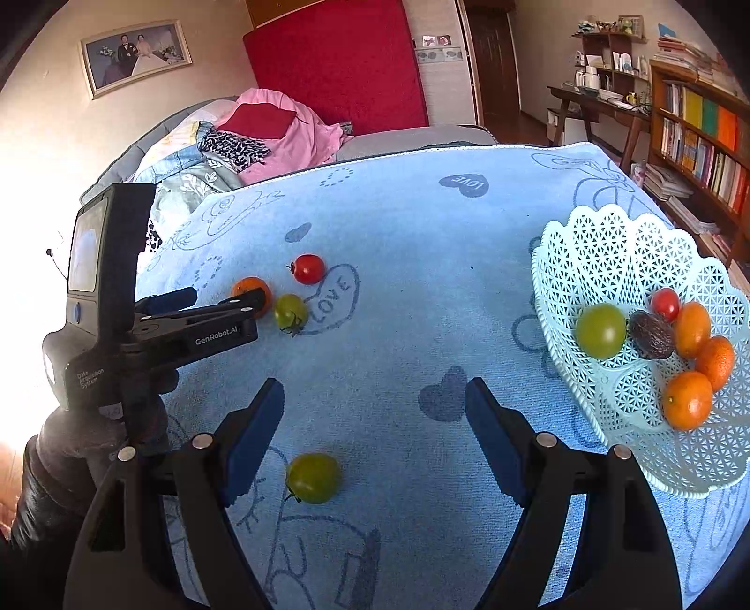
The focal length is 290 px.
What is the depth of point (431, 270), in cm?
24.1
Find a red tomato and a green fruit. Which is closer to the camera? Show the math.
Red tomato: at (308, 270), depth: about 25.2 cm
Green fruit: at (600, 327), depth: about 12.8 cm
Depths: 12.8 < 25.2
Closer: green fruit
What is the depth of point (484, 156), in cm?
38.6
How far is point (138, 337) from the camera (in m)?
0.109
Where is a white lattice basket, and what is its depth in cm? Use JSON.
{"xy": [610, 257], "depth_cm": 16.8}
